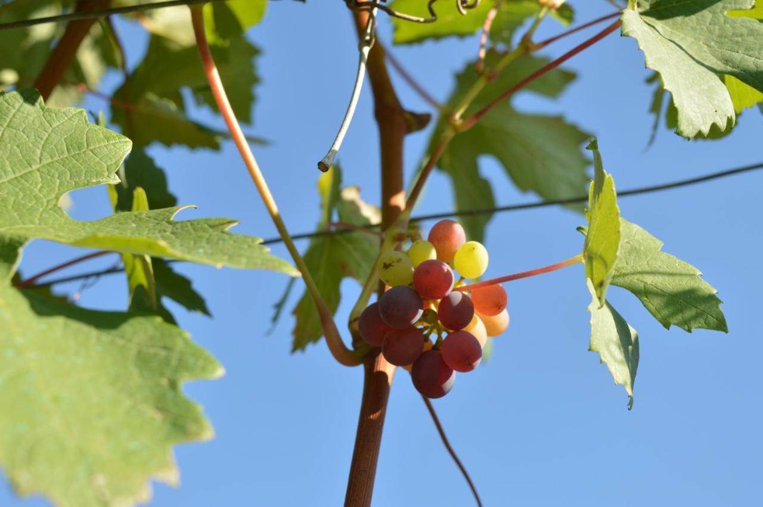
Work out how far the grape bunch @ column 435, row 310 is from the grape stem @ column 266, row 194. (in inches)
3.5 in.
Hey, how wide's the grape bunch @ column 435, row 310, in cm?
5.7 cm.
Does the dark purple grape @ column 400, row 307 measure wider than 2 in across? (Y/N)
N.
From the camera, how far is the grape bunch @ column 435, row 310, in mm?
493 mm.
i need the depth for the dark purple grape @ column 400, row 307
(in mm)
463 mm.
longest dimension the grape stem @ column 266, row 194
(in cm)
16.9 cm.
